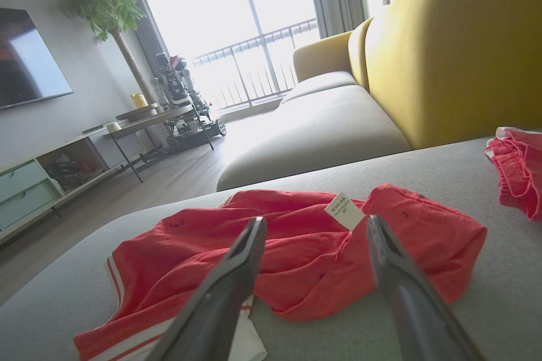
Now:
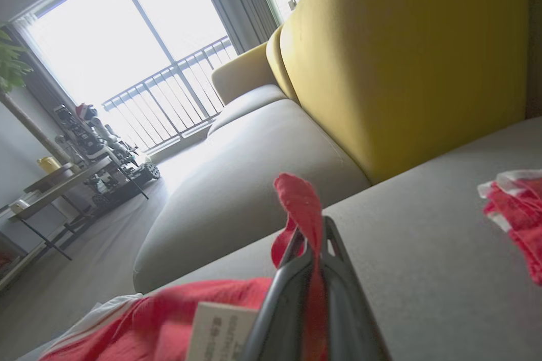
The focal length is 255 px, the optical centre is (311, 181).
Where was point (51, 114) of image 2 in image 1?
[149, 59]
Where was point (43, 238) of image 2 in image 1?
[125, 158]
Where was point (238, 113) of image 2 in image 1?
[311, 90]
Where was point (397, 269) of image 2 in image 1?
[419, 179]
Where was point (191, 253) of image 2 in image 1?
[266, 174]
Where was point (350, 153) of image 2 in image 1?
[404, 130]
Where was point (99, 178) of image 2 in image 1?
[175, 123]
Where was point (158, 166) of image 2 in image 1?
[225, 124]
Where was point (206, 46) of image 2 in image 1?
[293, 25]
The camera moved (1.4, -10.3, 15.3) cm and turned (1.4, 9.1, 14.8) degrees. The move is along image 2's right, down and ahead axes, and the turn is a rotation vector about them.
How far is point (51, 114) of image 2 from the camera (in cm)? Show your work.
In image 1: (149, 59)
Lens distortion: too large to triangulate
Estimated depth ≈ 253.9 cm
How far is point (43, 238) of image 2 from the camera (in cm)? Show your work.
In image 1: (125, 158)
Lens distortion: too large to triangulate
Estimated depth ≈ 180.5 cm
